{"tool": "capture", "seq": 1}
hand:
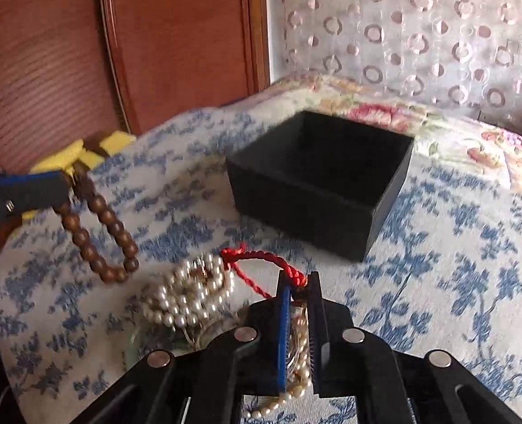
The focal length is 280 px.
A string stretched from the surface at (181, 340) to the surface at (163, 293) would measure 3.5cm.
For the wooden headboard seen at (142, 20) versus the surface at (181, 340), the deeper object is the wooden headboard seen at (142, 20).
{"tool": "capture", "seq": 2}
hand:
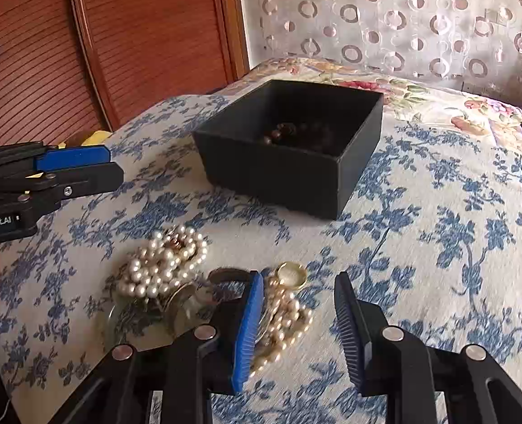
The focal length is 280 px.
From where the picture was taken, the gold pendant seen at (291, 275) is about 17.8cm away.
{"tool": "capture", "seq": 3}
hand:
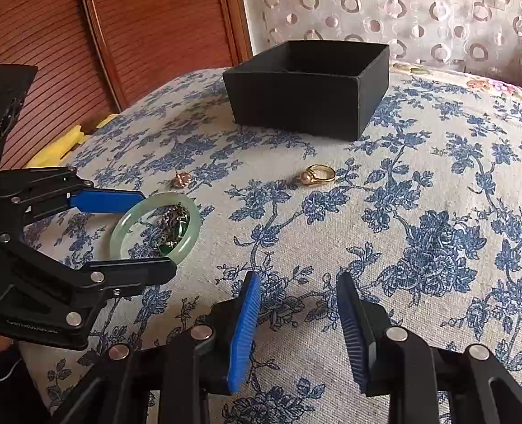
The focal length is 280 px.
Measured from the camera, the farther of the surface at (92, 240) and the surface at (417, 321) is the surface at (92, 240).
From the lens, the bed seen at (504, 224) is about 12.6cm away.
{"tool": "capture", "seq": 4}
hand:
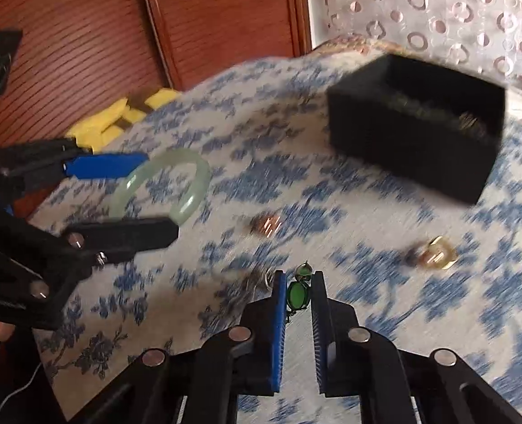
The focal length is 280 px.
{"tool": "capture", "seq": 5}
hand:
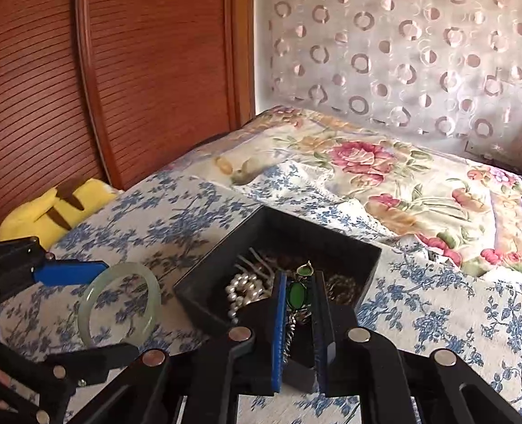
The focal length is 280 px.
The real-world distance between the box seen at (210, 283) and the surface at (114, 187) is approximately 83.7cm.
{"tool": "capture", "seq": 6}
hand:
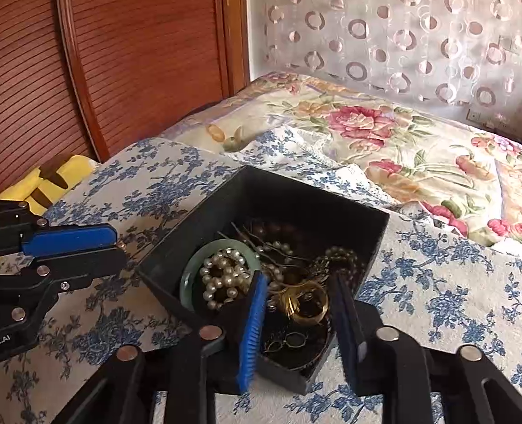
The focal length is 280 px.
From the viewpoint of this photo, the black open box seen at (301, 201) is 22.0cm away.
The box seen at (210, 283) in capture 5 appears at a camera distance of 24.6cm.
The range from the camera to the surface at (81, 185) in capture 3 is 17.2cm.
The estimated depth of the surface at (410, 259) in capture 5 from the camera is 27.9cm.
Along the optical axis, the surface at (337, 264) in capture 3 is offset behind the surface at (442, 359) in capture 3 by 7.8cm.
